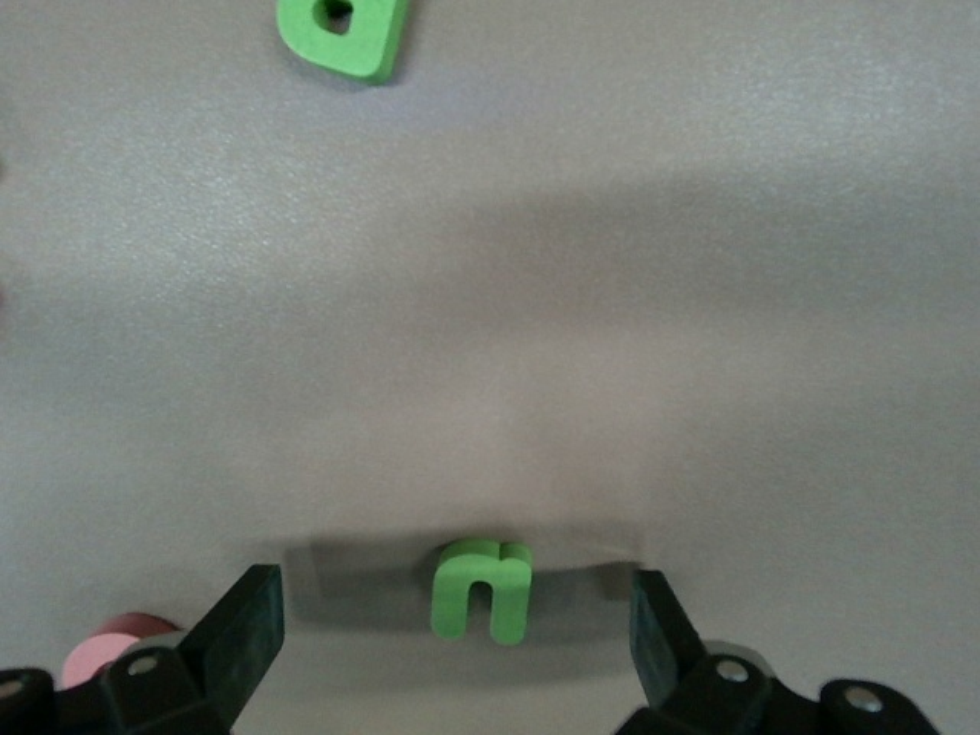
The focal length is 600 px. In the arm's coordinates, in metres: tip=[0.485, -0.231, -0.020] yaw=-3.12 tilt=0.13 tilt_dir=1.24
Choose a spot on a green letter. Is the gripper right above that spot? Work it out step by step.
Green letter: pixel (467, 562)
Where the gripper would land: (457, 598)
Gap right in the image: about 0.005 m
Gap up in the image: about 0.022 m
Image right, in the arm's axes = (cos(yaw), sin(yaw)) = (cos(-3.12), sin(-3.12)) = (-1.000, -0.022)
Image up, in the arm's axes = (-sin(yaw), cos(yaw)) = (0.022, -1.000)
Move = gap right * image right + gap up * image up = 0.005 * (-1.000, -0.022) + 0.022 * (0.022, -1.000) = (-0.005, -0.022) m
New position = tip + move = (0.485, -0.231) + (-0.005, -0.022) = (0.480, -0.253) m
Length of the move = sqrt((-0.005)^2 + (-0.022)^2) = 0.023 m
Lined up (within 0.02 m)? 0.023 >= 0.02, so no
